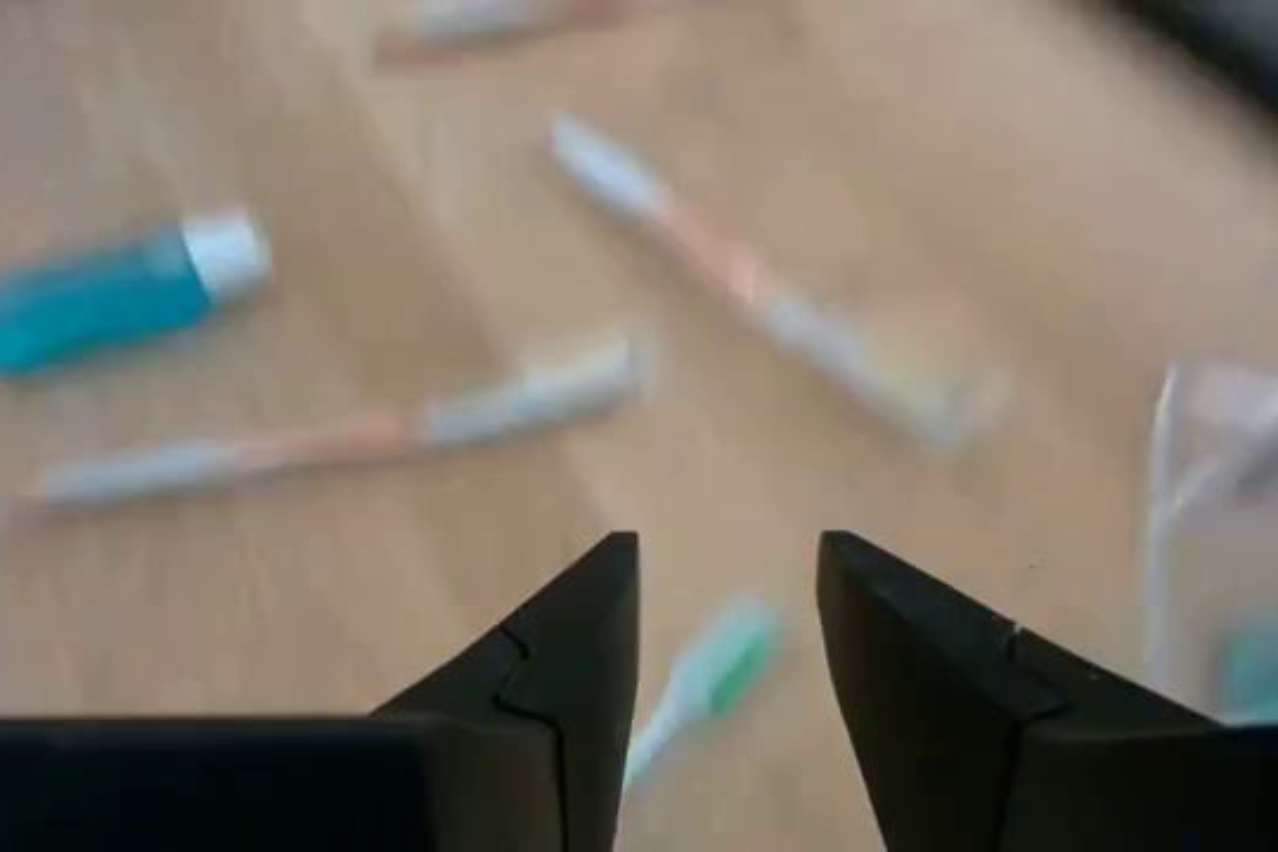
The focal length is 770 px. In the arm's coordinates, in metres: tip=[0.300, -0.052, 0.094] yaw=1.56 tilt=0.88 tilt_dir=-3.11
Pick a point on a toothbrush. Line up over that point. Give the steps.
Toothbrush: pixel (552, 394)
Spot straight below the gripper: (713, 693)
Gap right in the picture ≈ -0.045 m
Gap up in the picture ≈ 0.085 m
Picture right, in the arm's axes = (cos(yaw), sin(yaw)) = (cos(1.56), sin(1.56)) = (0.011, 1.000)
Picture up, in the arm's axes = (-sin(yaw), cos(yaw)) = (-1.000, 0.011)
Move = gap right × picture right + gap up × picture up = -0.045 × (0.011, 1.000) + 0.085 × (-1.000, 0.011) = (-0.085, -0.044) m
Goal = tip + move = (0.300, -0.052) + (-0.085, -0.044) = (0.215, -0.096) m
Length of the move = √((-0.085)² + (-0.044)²) = 0.096 m
Lined up before the move (within 0.02 m)? 0.096 ≥ 0.02, so no
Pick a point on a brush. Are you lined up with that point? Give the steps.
Brush: pixel (938, 405)
Spot straight below the gripper: (713, 693)
Gap right in the picture ≈ 0.072 m
Gap up in the picture ≈ 0.086 m
Picture right, in the arm's axes = (cos(yaw), sin(yaw)) = (cos(1.56), sin(1.56)) = (0.011, 1.000)
Picture up, in the arm's axes = (-sin(yaw), cos(yaw)) = (-1.000, 0.011)
Move = gap right × picture right + gap up × picture up = 0.072 × (0.011, 1.000) + 0.086 × (-1.000, 0.011) = (-0.085, 0.073) m
Goal = tip + move = (0.300, -0.052) + (-0.085, 0.073) = (0.215, 0.021) m
Length of the move = √((-0.085)² + 0.073²) = 0.112 m
Lined up (within 0.02 m)? 0.112 ≥ 0.02, so no
